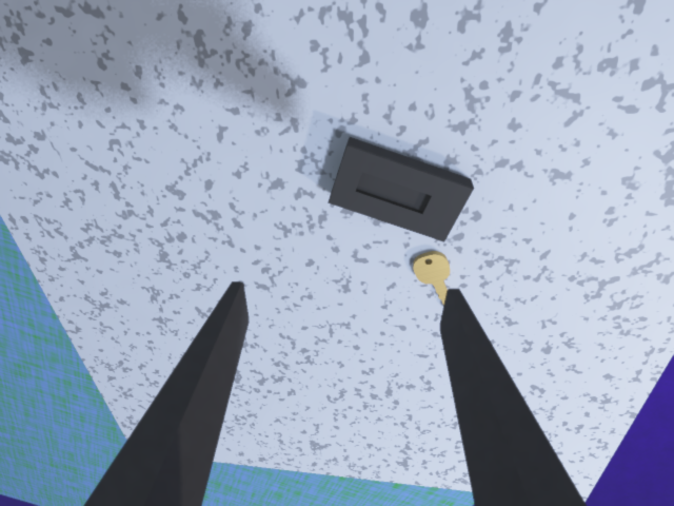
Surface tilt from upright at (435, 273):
90 deg
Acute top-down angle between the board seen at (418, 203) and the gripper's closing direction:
16 deg
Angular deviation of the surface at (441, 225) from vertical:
90 deg
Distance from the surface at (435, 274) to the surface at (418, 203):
4.7 cm
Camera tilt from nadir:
35 deg
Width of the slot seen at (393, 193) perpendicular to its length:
1.0 cm
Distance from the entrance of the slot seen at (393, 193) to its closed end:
0.3 cm
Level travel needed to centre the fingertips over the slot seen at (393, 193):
1.4 cm
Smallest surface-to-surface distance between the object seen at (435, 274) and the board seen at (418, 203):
1.3 cm
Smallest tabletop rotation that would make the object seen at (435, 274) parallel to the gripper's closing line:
65 deg
